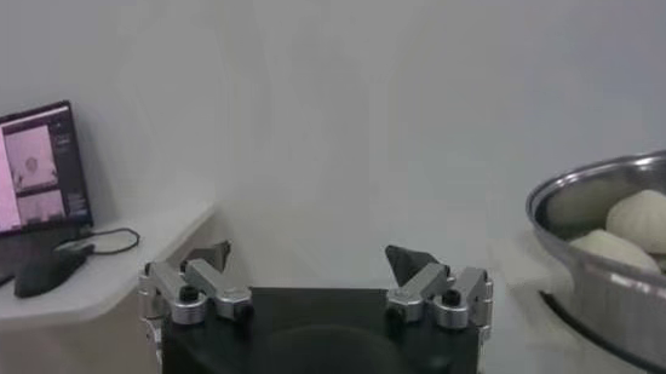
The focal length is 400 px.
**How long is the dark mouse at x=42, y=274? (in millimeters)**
119

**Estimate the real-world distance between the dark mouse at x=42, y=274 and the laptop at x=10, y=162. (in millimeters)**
421

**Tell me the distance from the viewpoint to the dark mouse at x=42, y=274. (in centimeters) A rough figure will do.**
52

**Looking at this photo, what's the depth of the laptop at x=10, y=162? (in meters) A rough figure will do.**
0.82

